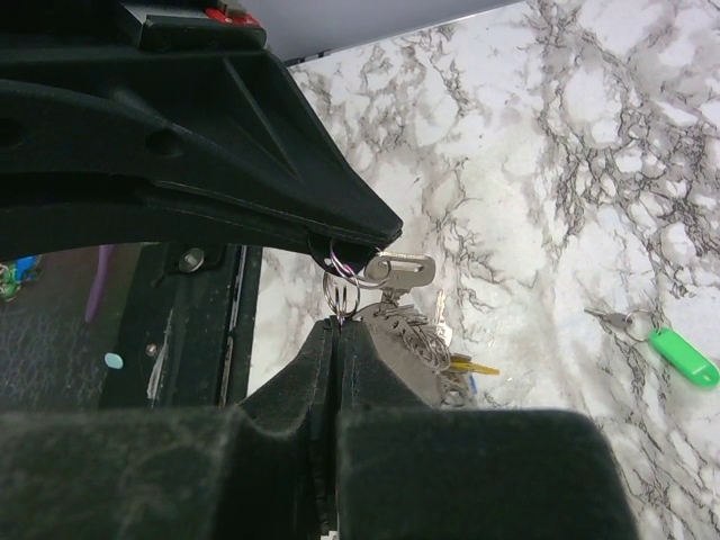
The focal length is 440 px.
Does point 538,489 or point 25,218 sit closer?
point 538,489

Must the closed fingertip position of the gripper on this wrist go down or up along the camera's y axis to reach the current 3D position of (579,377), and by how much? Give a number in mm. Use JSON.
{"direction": "down", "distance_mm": 56}

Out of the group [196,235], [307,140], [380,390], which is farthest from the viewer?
[307,140]

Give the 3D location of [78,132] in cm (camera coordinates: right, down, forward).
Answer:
(-6.5, -3.2, 9.9)

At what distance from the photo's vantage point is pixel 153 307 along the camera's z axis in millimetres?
459

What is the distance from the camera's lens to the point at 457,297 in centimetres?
37.4

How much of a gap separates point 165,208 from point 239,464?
0.11 meters

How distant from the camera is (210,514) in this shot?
0.105ft

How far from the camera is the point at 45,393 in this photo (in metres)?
0.44

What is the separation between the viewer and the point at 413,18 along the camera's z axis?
0.63m

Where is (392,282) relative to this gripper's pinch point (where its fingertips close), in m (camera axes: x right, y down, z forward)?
(0.016, -0.016, 0.007)

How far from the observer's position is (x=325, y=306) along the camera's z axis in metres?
0.41

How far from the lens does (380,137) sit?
49.8cm

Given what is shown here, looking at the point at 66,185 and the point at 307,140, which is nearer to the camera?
the point at 66,185

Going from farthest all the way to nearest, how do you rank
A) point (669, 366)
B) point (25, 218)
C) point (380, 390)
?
point (669, 366)
point (25, 218)
point (380, 390)

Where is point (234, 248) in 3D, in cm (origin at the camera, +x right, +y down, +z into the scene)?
(-13.8, -2.7, 47.2)

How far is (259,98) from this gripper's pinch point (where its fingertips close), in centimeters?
8.8

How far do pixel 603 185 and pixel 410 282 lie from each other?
31.4 centimetres

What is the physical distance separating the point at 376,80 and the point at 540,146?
0.763 feet

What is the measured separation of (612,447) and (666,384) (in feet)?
0.19

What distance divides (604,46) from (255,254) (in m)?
0.44

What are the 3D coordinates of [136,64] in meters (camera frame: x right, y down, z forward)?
(-0.059, -0.055, 0.114)

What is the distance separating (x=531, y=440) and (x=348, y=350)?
0.268 feet

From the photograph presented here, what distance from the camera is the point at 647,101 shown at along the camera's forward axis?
42.3 cm

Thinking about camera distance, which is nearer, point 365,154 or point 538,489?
point 538,489

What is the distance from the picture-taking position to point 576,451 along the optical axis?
0.03 meters

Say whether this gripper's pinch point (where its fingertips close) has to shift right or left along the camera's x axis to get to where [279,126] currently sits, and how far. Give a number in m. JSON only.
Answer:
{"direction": "left", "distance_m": 0.024}
